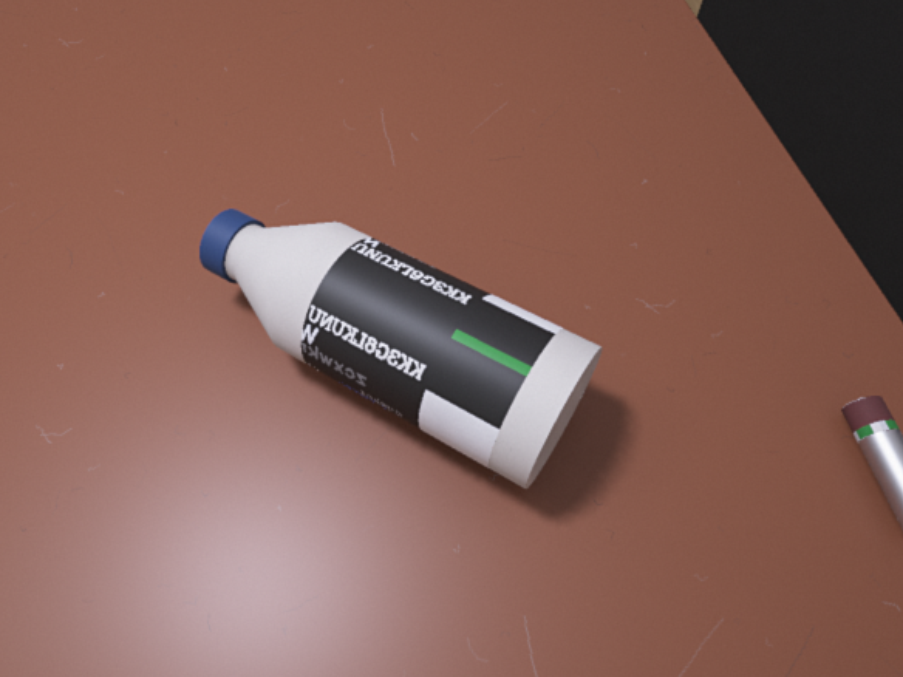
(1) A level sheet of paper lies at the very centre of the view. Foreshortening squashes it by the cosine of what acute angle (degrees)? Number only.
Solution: 31
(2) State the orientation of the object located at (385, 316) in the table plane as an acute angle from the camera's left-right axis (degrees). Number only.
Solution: 31
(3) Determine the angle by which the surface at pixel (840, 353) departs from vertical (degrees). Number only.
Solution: 90
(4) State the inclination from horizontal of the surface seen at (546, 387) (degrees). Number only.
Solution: 12
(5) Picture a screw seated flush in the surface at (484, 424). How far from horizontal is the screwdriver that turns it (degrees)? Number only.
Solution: 35
